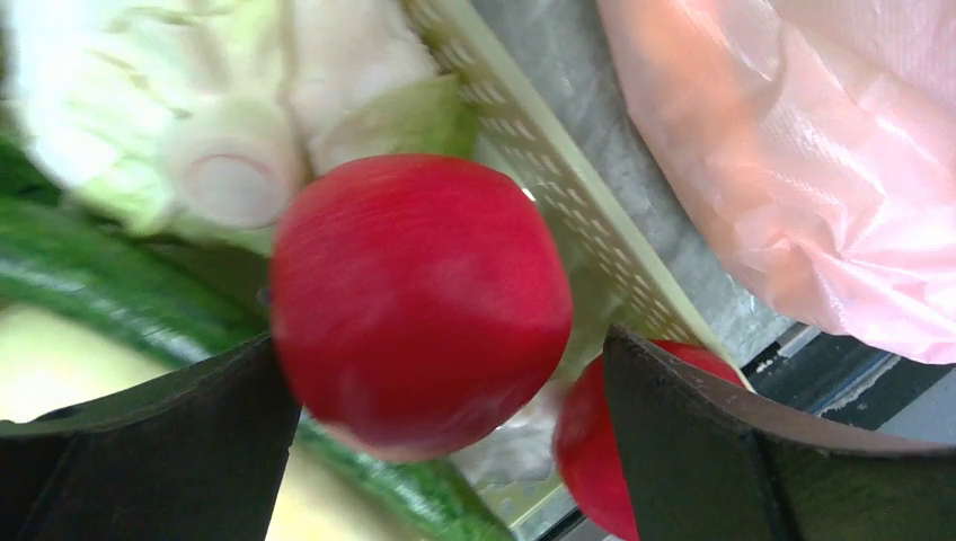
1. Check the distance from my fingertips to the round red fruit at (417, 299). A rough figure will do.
It measures 0.05 meters.
